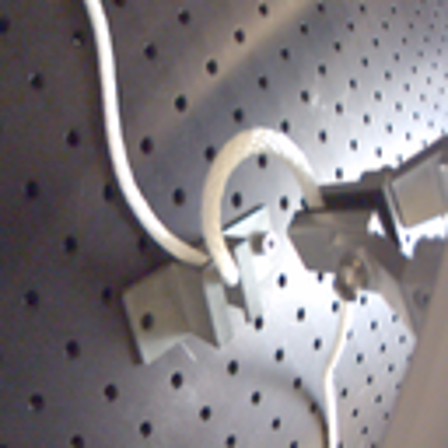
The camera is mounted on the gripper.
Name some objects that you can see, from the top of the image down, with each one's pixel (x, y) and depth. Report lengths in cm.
1. white cable: [106, 64], 15.1 cm
2. gray metal bracket: [176, 302], 17.8 cm

